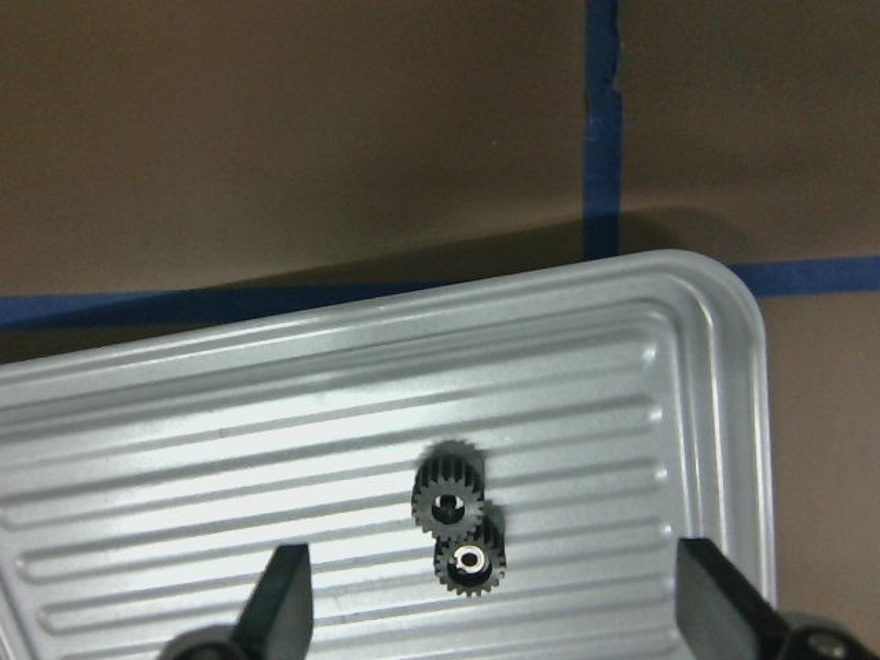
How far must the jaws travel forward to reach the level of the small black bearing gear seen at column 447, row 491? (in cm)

About 2.4 centimetres along the axis.

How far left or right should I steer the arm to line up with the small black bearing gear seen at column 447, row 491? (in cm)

From here, 1.0 centimetres to the left.

